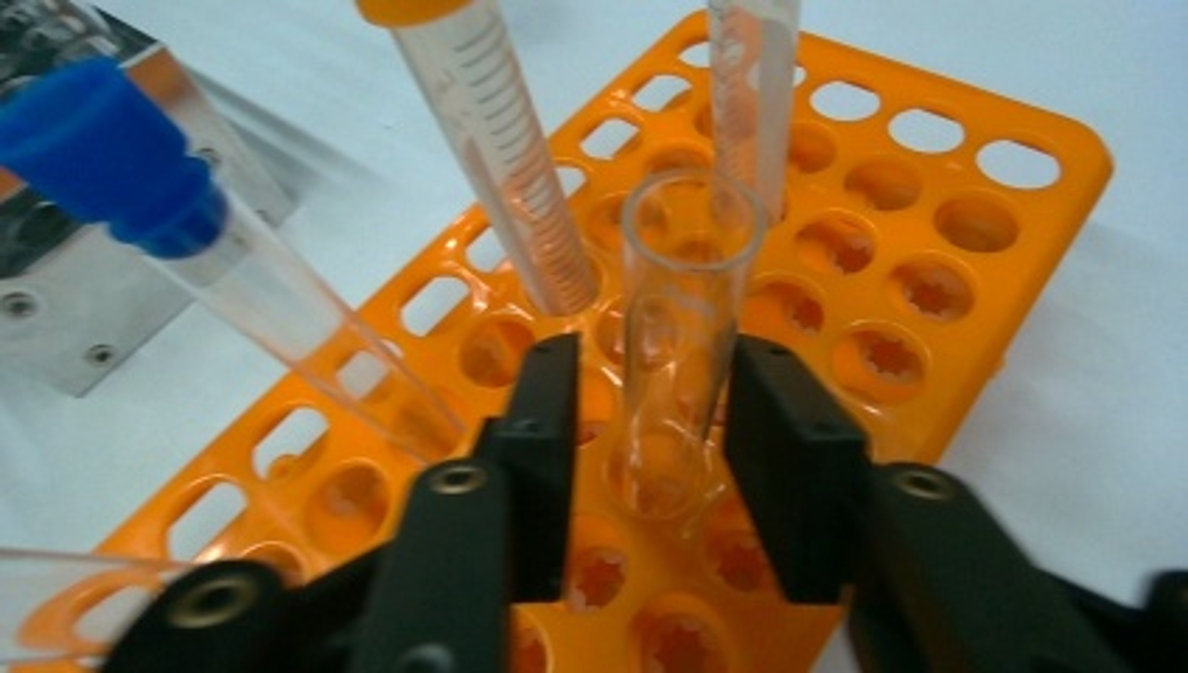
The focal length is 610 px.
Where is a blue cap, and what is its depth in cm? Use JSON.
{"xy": [93, 144], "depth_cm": 6.3}
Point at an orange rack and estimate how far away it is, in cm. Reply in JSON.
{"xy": [945, 180], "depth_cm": 14.4}
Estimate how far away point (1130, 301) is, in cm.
17.1
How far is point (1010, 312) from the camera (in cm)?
12.5
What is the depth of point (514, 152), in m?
0.103
